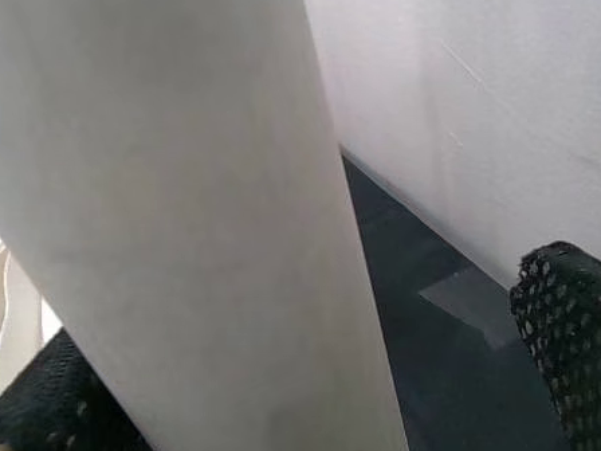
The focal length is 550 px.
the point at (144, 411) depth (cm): 7
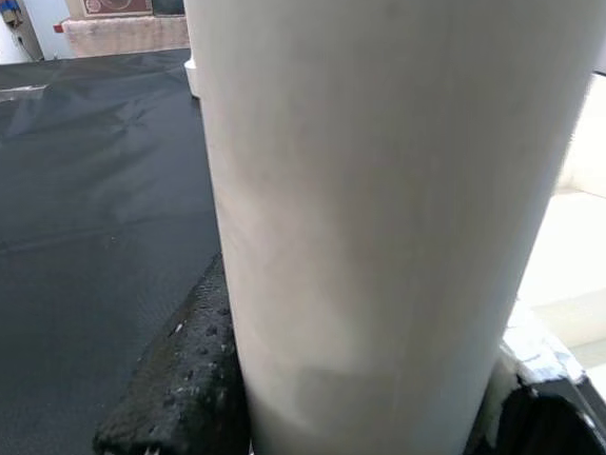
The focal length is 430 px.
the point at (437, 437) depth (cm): 6
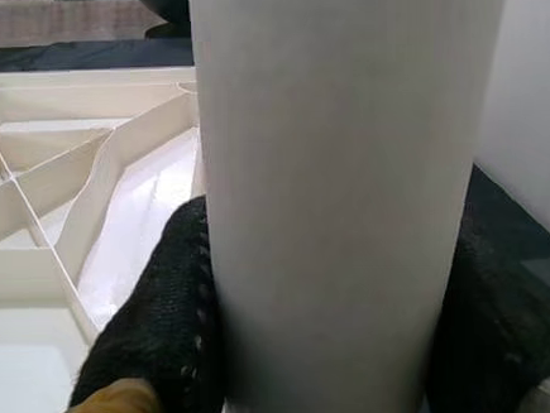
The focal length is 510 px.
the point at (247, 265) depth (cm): 6
